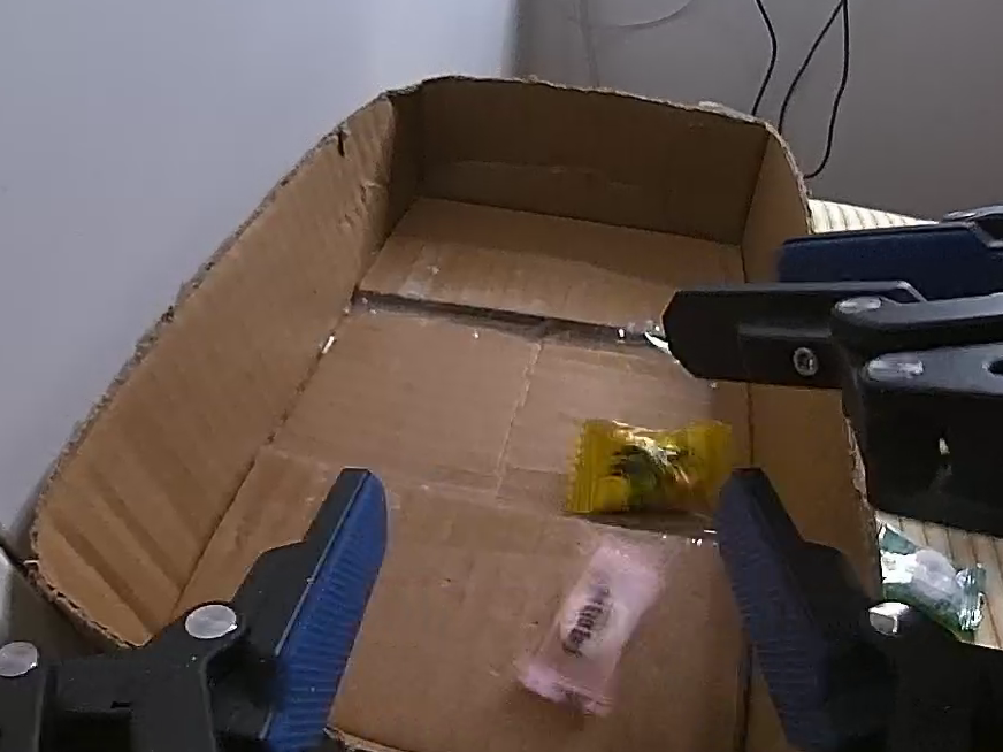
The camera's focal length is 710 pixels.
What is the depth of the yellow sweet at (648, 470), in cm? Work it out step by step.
Physical size: about 2.7 cm
Edge pixels: (648, 519), (649, 429)
Size in pixels = sqrt((649 - 648)^2 + (519 - 429)^2) = 90 px
Distance = focal length * physical size / size in pixels = 710 * 2.7 / 90 = 21.3 cm
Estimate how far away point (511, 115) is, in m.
0.31
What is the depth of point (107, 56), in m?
0.13
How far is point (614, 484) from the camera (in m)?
0.20
